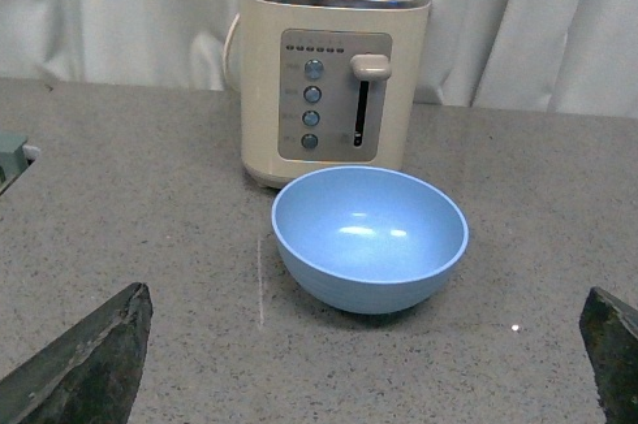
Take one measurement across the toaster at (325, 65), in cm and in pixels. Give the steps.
Physical size ≈ 14.5 cm
Opposite edges: (241, 65), (418, 65)
Apparent size = 418 - 241 = 177 px
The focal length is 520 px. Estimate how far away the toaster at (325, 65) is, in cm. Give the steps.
Distance from the camera = focal length · physical size / apparent size = 520 · 14.5 / 177 = 42.6 cm
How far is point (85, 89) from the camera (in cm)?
69.1
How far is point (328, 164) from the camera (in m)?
0.46
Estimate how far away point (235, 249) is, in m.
0.42
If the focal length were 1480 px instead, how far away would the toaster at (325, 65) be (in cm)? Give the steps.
Distance from the camera = focal length · physical size / apparent size = 1480 · 14.5 / 177 = 121.2 cm
